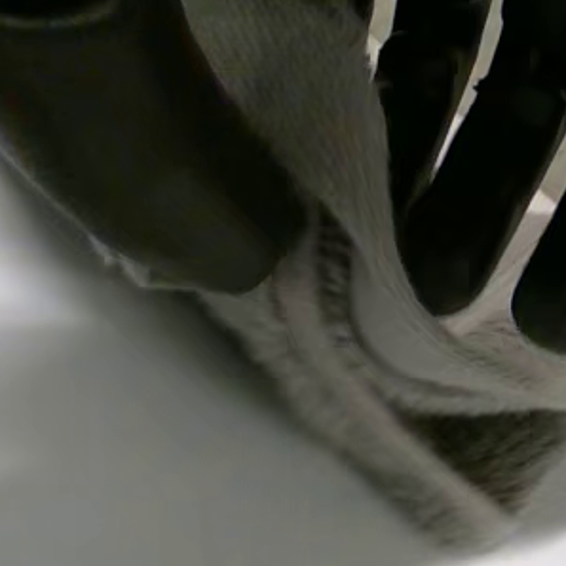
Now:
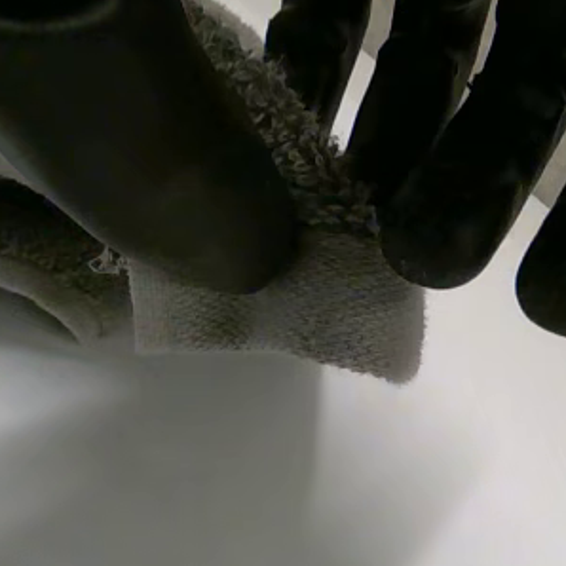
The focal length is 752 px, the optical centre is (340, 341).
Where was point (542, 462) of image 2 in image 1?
out of view
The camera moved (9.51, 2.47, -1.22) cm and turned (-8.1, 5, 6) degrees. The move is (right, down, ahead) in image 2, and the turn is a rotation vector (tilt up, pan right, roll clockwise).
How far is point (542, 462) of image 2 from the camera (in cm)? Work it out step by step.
Match in image 1: out of view, so can't triangulate
Depth by eye ≈ 29.4 cm
